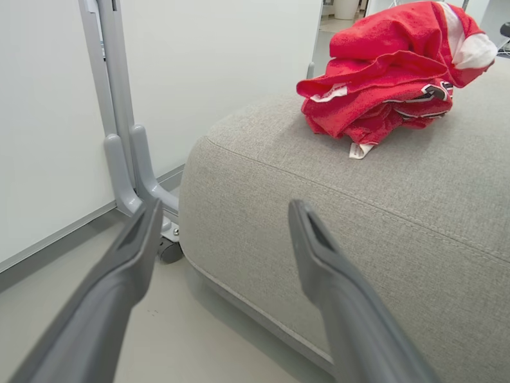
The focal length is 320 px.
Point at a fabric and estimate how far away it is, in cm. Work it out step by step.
Pixel: (414, 51)
Edge pixels: (361, 19), (426, 125)
Apparent size = sqrt((426 - 361)^2 + (125 - 19)^2) = 124 px
Real size: about 14.4 cm
Depth = focal length * real size / apparent size = 320 * 14.4 / 124 = 37.2 cm
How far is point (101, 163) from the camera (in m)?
0.665
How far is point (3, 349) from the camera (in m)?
0.504
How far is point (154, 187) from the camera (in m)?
0.764
